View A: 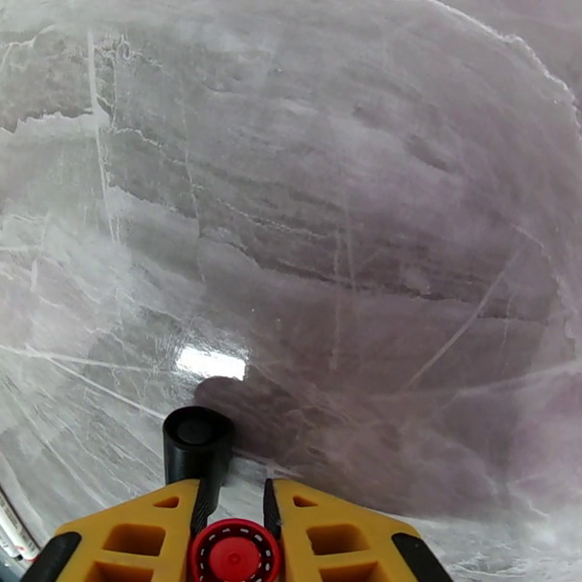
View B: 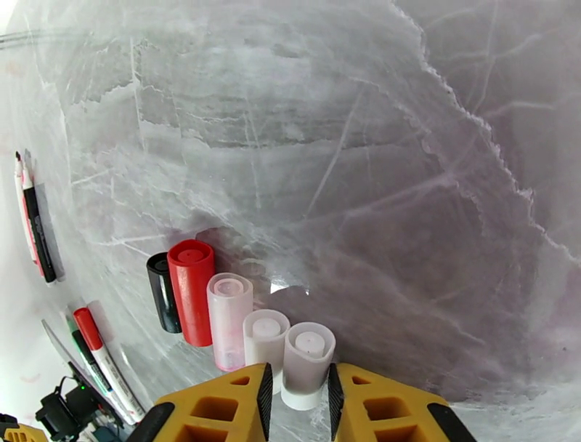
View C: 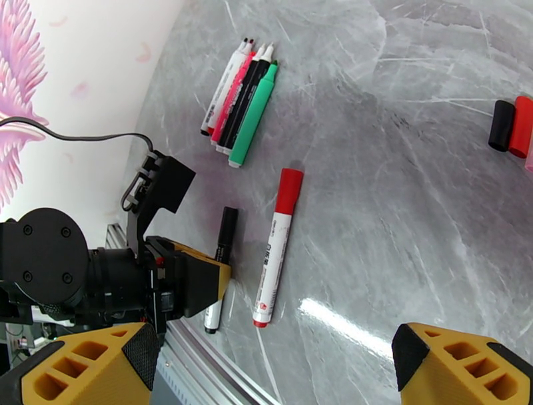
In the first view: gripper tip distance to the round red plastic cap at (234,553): 3 centimeters
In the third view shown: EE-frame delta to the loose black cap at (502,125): 14 centimeters to the right, then 7 centimeters up, then 7 centimeters forward
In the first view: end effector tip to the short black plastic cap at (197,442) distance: 2 centimeters
